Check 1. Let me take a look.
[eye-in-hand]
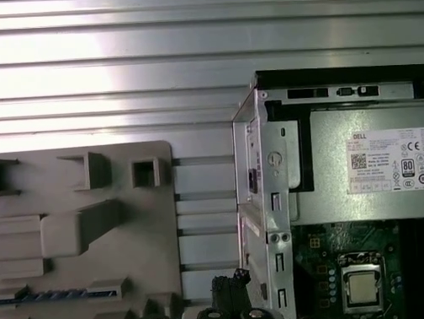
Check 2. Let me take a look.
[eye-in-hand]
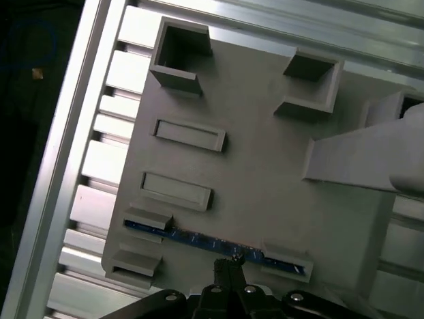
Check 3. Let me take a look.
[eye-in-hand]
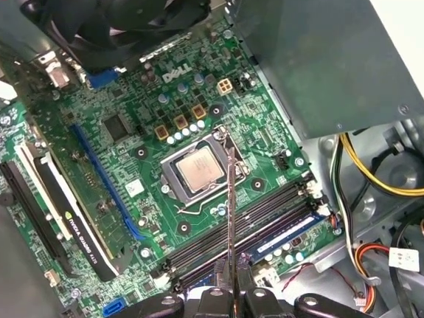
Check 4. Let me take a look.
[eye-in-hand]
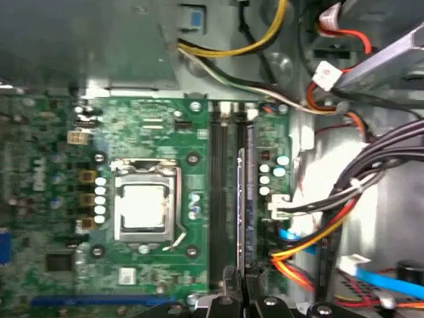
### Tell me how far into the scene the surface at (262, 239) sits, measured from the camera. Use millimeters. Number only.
245

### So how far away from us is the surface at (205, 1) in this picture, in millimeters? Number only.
266

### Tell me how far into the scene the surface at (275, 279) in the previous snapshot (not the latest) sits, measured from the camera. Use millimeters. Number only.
236

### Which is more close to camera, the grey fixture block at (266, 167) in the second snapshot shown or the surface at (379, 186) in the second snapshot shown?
surface at (379, 186) in the second snapshot shown

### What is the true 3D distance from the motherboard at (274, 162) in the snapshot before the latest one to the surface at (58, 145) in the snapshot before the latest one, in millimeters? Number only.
173

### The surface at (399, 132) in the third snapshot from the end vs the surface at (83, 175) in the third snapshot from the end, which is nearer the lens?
surface at (399, 132) in the third snapshot from the end

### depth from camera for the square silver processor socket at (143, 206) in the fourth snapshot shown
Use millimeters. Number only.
244

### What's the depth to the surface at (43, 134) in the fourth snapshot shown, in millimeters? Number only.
248

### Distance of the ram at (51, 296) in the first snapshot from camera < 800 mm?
Yes

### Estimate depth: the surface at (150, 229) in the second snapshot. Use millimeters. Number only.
197

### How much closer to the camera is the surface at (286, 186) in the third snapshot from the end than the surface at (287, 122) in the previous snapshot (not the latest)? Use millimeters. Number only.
58

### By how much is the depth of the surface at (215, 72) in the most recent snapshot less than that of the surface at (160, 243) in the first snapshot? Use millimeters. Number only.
124

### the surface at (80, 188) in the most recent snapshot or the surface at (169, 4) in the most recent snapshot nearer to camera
surface at (169, 4) in the most recent snapshot

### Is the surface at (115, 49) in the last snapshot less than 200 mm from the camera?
Yes

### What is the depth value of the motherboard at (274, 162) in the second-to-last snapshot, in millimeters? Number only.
263

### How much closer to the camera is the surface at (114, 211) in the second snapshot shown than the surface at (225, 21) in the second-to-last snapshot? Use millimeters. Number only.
41

